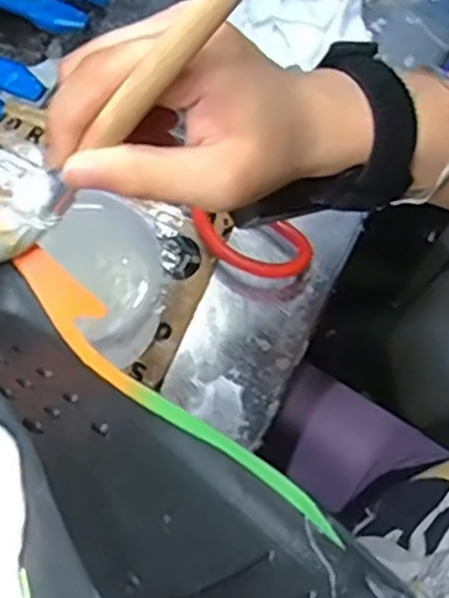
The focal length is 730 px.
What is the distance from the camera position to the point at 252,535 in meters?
0.229

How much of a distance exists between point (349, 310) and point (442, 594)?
3.587ft

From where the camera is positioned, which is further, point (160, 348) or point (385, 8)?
point (385, 8)

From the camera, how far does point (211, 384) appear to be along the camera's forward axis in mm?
447

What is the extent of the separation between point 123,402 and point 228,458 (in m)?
0.048

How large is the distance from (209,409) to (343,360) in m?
0.924

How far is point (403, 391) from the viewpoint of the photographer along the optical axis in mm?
1298

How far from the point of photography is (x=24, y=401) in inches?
9.39

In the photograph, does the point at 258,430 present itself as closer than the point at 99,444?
No

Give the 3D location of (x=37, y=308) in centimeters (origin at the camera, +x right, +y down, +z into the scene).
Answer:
(-7.8, 0.4, 30.1)

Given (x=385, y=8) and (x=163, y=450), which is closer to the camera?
(x=163, y=450)

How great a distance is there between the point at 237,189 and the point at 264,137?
0.020 meters

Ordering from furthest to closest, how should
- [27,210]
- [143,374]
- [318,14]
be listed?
[318,14] → [143,374] → [27,210]

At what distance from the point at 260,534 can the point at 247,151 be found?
0.417 feet

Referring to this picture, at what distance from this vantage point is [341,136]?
290 millimetres

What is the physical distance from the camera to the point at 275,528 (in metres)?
0.232

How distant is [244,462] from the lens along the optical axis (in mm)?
247

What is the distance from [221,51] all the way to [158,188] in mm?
48

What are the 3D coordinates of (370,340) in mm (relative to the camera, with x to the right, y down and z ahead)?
(262, 76, 1335)

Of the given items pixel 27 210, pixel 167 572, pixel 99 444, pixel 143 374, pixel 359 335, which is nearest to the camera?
pixel 167 572

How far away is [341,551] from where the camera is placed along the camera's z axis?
0.727 feet

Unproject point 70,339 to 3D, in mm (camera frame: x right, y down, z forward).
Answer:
(-63, 17, 295)

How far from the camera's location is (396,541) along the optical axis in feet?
0.968
